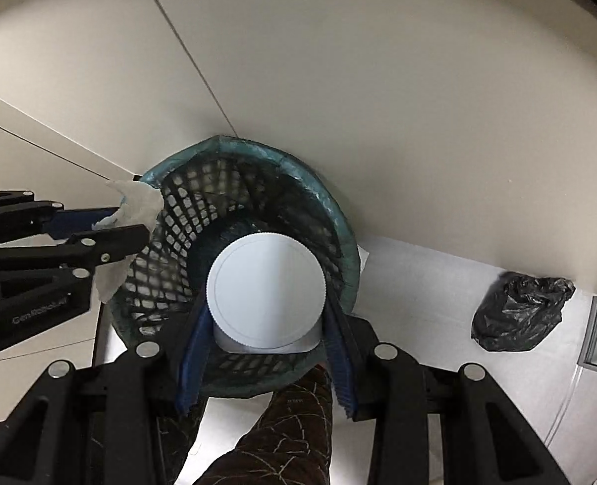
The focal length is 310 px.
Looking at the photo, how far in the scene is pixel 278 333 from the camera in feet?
0.30

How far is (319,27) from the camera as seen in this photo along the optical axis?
0.395 feet

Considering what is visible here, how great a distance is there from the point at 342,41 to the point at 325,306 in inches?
4.85

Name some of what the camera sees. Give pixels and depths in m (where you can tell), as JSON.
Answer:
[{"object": "tissue", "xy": [136, 202]}, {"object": "white-capped bottle", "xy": [265, 289], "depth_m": 0.095}]

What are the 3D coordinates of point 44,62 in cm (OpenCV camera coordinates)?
(-23.2, -16.4, 17.1)

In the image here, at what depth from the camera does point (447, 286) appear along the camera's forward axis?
0.80m

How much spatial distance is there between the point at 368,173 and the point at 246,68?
0.586 ft

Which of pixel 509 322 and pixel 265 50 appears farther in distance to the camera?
pixel 509 322

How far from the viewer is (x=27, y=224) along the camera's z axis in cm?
12.2

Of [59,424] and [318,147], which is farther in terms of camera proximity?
[318,147]

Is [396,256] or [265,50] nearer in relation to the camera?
[265,50]

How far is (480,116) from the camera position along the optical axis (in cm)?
14.8

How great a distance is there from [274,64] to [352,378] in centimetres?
16.9

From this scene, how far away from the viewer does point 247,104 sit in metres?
0.23

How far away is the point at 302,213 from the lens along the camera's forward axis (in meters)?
0.38

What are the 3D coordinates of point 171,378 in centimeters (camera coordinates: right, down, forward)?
(-3.2, 3.6, 6.9)

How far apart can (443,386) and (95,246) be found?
15.4 cm

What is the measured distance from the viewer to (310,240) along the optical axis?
41.8cm
